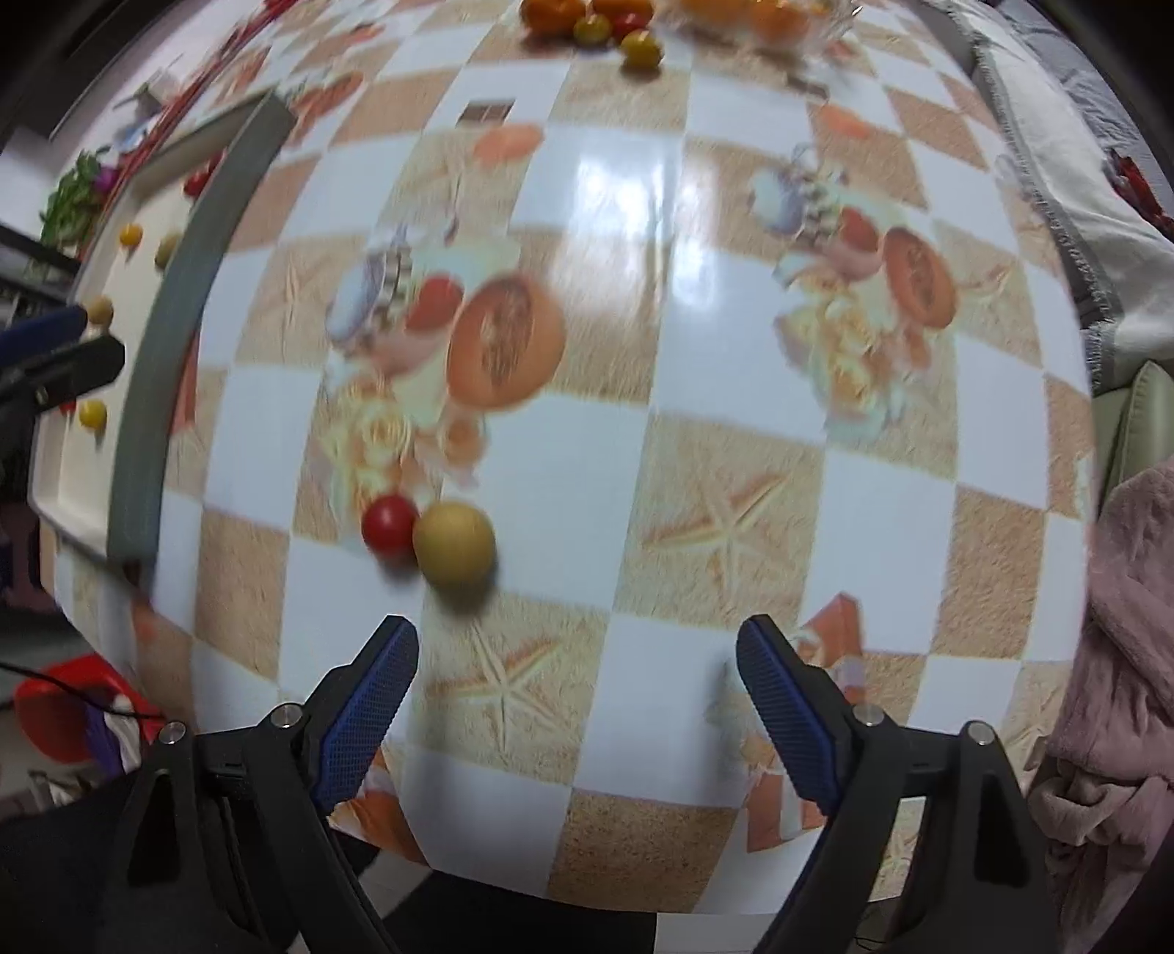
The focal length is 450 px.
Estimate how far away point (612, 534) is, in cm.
13.9
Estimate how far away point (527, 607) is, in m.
0.140
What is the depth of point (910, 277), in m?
0.132
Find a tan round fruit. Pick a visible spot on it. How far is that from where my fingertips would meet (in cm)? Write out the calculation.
Where the fingertips would meet: at (580, 625), depth ≈ 12.9 cm
Tan round fruit: at (454, 544), depth ≈ 12.1 cm
Ahead = object depth − fingertip depth = 12.1 − 12.9 = -0.8 cm
Right of the fingertips ≈ -3.5 cm
Down from the fingertips ≈ -2.4 cm
Total distance = √(ahead² + right² + down²) = √((-0.8)² + (-3.5)² + (-2.4)²) = 4.3 cm
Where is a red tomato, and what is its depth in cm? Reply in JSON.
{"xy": [389, 521], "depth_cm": 12.8}
